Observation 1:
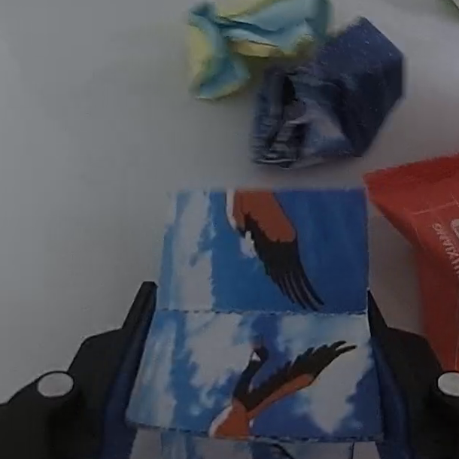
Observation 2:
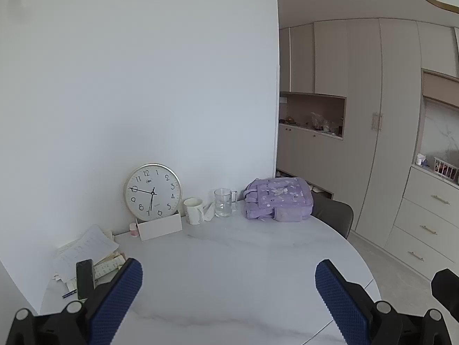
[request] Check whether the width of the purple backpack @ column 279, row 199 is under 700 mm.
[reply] yes
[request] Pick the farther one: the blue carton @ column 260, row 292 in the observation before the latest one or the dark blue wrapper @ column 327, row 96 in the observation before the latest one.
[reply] the dark blue wrapper
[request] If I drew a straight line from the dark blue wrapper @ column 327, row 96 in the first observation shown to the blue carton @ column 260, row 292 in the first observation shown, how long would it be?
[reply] about 69 mm
